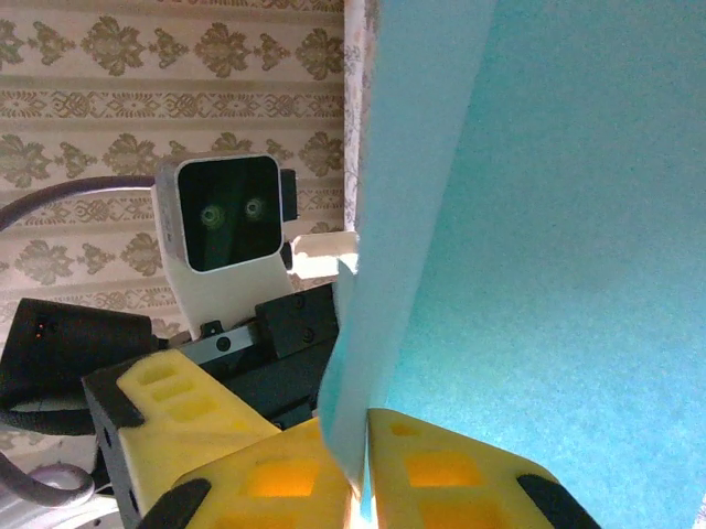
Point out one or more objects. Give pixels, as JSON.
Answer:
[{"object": "paper", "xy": [552, 220]}]

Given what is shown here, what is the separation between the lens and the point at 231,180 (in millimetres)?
164

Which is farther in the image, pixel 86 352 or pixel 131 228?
pixel 131 228

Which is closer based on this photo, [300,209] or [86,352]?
[86,352]

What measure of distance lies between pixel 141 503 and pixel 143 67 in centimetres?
60.4

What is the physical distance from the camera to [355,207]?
1.906 feet

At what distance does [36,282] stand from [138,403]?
62.7 cm

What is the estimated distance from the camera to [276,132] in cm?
62.8

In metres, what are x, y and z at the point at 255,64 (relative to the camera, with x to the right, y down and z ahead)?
(-0.140, -0.276, 0.592)

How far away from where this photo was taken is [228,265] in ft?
0.56

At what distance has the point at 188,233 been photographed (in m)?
0.16

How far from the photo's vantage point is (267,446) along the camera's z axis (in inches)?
2.86

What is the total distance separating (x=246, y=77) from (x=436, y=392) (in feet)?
1.89

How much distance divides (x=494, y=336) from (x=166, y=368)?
99mm

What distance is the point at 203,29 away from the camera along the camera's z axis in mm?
561

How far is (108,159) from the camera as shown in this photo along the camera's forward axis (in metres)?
0.57

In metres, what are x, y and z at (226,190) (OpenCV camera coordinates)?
(-0.049, -0.028, 0.164)

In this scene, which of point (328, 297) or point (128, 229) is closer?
point (328, 297)
